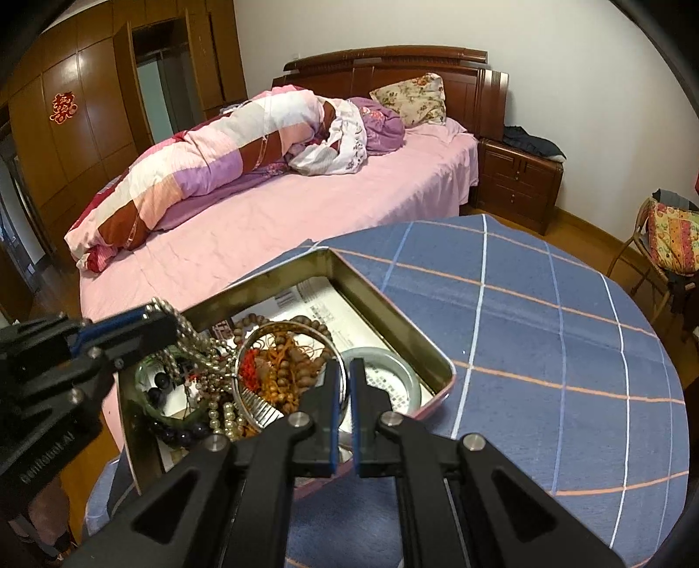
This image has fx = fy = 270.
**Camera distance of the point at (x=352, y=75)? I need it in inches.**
58.7 inches.

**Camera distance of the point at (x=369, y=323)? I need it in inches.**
8.6 inches.

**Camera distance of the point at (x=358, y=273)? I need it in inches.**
7.7 inches.

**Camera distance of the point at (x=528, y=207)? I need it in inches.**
48.8 inches.

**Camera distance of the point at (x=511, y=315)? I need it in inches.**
8.2 inches.

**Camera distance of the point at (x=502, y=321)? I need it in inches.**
8.2 inches.

